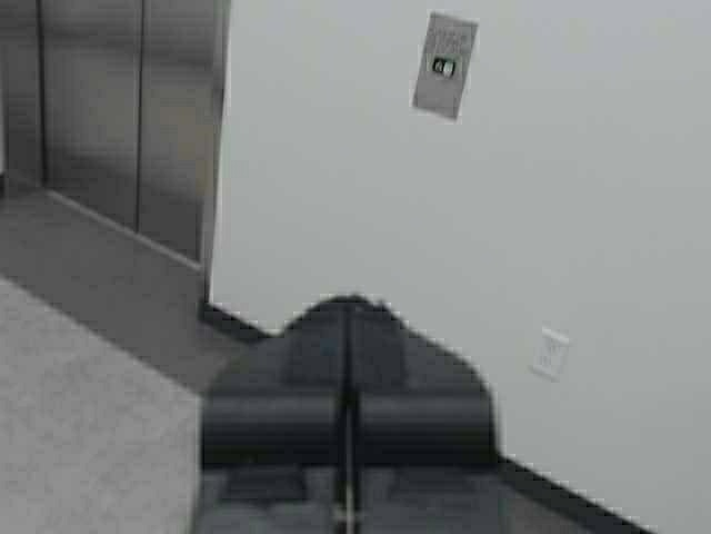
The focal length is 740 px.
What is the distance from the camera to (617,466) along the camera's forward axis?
65.92 inches

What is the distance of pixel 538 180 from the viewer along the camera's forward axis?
5.169 feet

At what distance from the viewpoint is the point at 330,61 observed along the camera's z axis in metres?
1.76

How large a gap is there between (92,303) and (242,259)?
52.6 centimetres

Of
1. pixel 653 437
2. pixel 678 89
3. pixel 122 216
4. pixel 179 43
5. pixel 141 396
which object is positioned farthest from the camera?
pixel 122 216

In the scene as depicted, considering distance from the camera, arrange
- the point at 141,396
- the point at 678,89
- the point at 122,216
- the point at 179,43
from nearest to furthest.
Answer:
the point at 678,89 < the point at 141,396 < the point at 179,43 < the point at 122,216

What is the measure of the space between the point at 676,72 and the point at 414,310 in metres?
0.79

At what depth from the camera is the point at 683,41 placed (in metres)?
1.35

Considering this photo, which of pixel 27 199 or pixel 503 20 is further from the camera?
pixel 27 199

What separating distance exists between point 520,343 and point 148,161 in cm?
148.0

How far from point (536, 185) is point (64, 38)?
183.2 centimetres

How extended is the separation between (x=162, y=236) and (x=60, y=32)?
786 millimetres

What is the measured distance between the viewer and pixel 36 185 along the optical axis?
9.363 feet

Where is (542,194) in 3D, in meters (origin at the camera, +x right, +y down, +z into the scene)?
(0.401, -0.196, 1.579)

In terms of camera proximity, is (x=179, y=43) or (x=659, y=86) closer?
(x=659, y=86)

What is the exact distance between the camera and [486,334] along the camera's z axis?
1750 mm

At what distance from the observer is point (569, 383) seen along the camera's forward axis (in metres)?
1.68

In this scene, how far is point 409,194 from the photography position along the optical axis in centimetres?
174.9

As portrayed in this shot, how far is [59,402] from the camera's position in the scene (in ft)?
6.10

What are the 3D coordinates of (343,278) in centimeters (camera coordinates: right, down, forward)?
(-2.7, -1.9, 192.7)

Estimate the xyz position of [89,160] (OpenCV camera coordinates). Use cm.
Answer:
(-96.5, -45.6, 270.8)

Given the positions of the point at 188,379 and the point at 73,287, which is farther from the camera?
the point at 73,287

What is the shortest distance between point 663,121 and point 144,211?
1.80 metres
